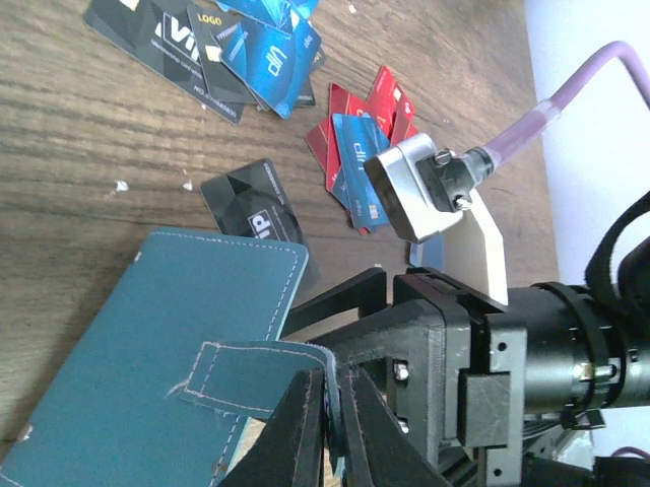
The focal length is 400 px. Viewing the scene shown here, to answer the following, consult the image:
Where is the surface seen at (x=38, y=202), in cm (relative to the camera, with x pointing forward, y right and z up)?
(15.9, -11.7, 1.8)

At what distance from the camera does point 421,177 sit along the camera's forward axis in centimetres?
15.3

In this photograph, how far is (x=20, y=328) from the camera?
150mm

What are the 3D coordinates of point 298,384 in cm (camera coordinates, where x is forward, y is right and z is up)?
(8.3, -0.7, -2.9)

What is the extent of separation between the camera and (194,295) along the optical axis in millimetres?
148

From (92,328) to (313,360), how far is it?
0.109 meters

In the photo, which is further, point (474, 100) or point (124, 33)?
point (474, 100)

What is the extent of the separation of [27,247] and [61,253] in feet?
0.038

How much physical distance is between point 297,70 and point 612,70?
63.8 centimetres

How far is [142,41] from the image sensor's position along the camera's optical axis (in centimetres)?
19.7

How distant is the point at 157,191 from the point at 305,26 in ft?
0.556

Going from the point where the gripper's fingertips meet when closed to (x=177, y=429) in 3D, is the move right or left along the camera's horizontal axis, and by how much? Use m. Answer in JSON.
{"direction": "left", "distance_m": 0.048}

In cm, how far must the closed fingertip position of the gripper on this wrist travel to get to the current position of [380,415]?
2.8

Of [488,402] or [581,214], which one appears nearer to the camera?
[488,402]

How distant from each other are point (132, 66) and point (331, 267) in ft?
0.535

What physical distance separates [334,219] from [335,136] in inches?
2.47

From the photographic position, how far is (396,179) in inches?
6.01

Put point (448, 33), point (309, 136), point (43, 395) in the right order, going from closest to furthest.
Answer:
1. point (43, 395)
2. point (309, 136)
3. point (448, 33)

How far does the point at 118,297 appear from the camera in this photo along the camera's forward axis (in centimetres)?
16.3

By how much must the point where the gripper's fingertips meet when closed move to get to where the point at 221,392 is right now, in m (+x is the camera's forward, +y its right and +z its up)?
(0.028, -0.034, -0.010)

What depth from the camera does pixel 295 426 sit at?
0.067 m

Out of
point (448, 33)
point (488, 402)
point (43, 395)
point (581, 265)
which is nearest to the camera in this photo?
point (488, 402)

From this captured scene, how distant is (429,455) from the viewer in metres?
0.133

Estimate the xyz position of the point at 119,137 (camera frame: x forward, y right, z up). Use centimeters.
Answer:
(18.4, -9.8, 5.1)

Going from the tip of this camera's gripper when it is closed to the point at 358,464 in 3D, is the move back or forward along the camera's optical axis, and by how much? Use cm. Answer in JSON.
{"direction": "back", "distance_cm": 3.7}

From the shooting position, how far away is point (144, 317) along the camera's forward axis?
0.493ft

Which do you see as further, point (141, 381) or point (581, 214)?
point (581, 214)
